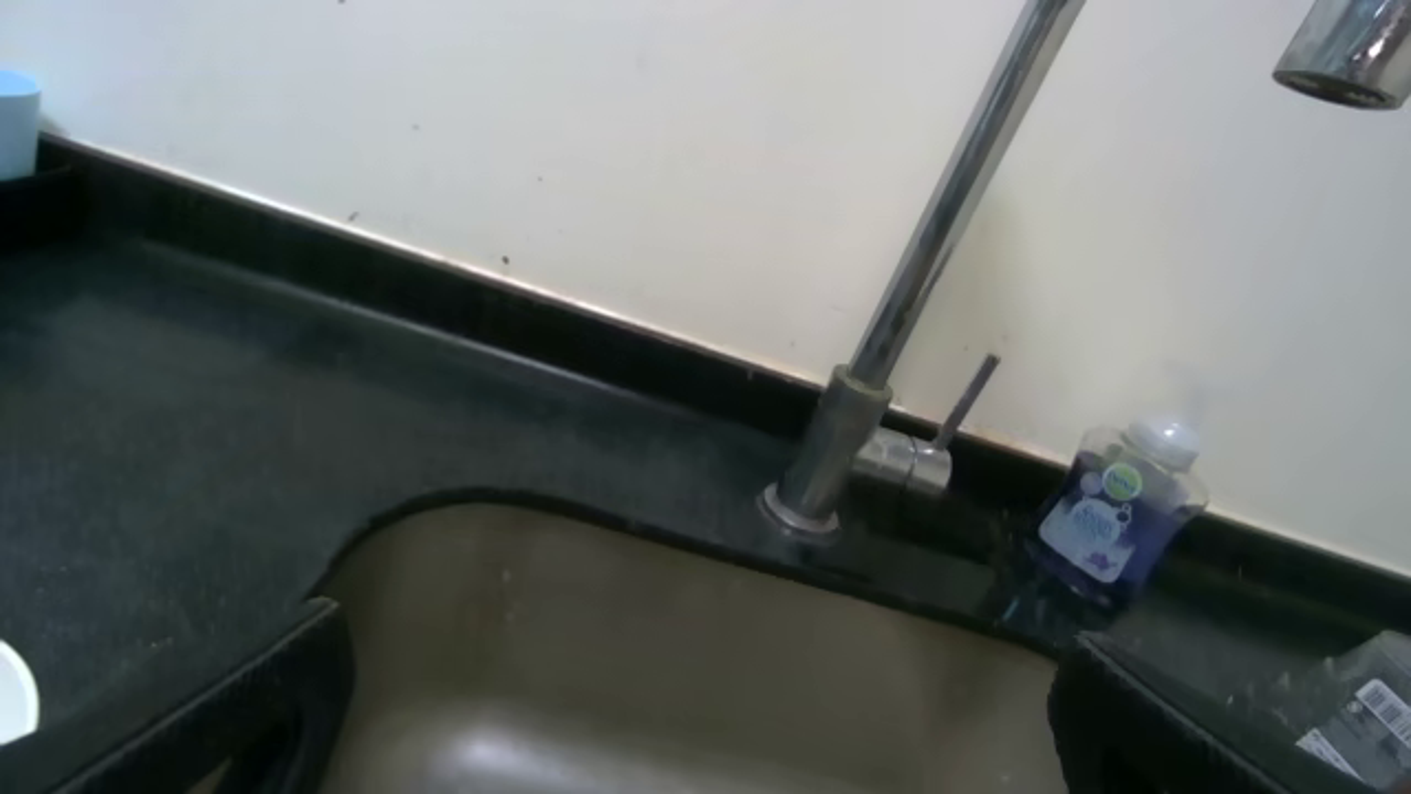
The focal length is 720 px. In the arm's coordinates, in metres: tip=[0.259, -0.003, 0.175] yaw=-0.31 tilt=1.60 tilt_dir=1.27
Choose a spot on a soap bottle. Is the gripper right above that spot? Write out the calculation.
Soap bottle: at (1123, 506)
Where the gripper would land: below the image
Gap right in the image ≈ 0.293 m
Gap up in the image ≈ 0.296 m
Image right, in the arm's axes = (cos(yaw), sin(yaw)) = (cos(-0.31), sin(-0.31)) = (0.952, -0.305)
Image up, in the arm's axes = (-sin(yaw), cos(yaw)) = (0.305, 0.952)
Move = gap right × image right + gap up × image up = 0.293 × (0.952, -0.305) + 0.296 × (0.305, 0.952) = (0.369, 0.192) m
Target = tip + move = (0.259, -0.003) + (0.369, 0.192) = (0.628, 0.189) m
Distance to move = √(0.369² + 0.192²) = 0.416 m
Lined up (within 0.02 m)? 0.416 ≥ 0.02, so no
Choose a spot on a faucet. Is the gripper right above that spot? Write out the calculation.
Faucet: at (927, 265)
Where the gripper would land: below the image
Gap right in the image ≈ 0.112 m
Gap up in the image ≈ 0.289 m
Image right, in the arm's axes = (cos(yaw), sin(yaw)) = (cos(-0.31), sin(-0.31)) = (0.952, -0.305)
Image up, in the arm's axes = (-sin(yaw), cos(yaw)) = (0.305, 0.952)
Move = gap right × image right + gap up × image up = 0.112 × (0.952, -0.305) + 0.289 × (0.305, 0.952) = (0.195, 0.241) m
Target = tip + move = (0.259, -0.003) + (0.195, 0.241) = (0.454, 0.238) m
Distance to move = √(0.195² + 0.241²) = 0.310 m
Lined up (within 0.02 m)? 0.310 ≥ 0.02, so no
